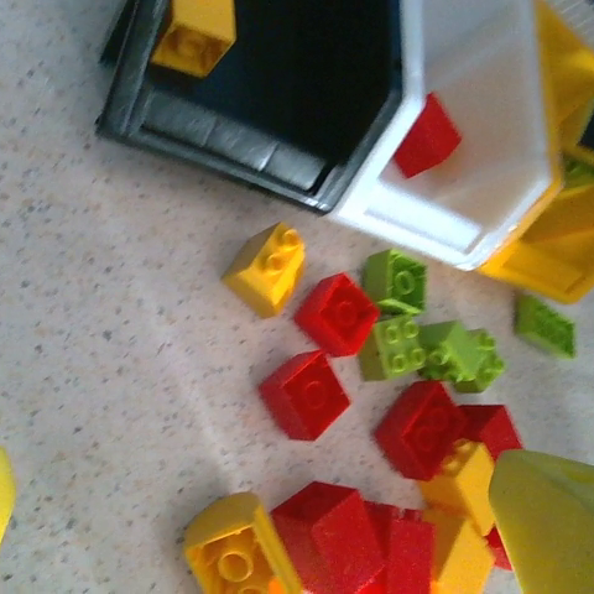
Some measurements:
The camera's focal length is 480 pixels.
If the camera were level and pointing due north, would the yellow brick at pixel (x=457, y=489) be toward the west or east?
=> east
From the camera's viewpoint, on which side of the yellow brick at pixel (x=457, y=489) is the red lego at pixel (x=338, y=316) not located: right or left?
=> right
